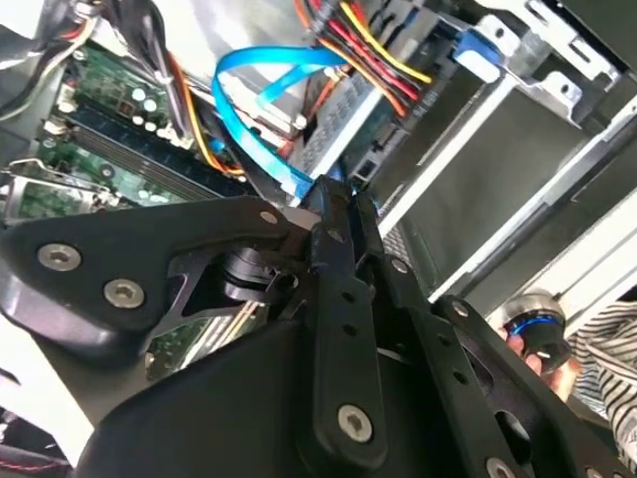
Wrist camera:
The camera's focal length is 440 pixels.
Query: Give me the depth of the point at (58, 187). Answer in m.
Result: It's 0.312 m away.
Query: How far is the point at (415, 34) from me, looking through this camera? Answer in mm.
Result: Its depth is about 167 mm.
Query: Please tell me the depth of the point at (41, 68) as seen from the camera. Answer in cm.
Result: It's about 27.9 cm away.
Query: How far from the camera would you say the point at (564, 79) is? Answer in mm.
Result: It's roughly 163 mm from the lens.
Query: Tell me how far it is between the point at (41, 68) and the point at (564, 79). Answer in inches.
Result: About 11.9 in apart.
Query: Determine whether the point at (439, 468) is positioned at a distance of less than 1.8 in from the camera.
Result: no
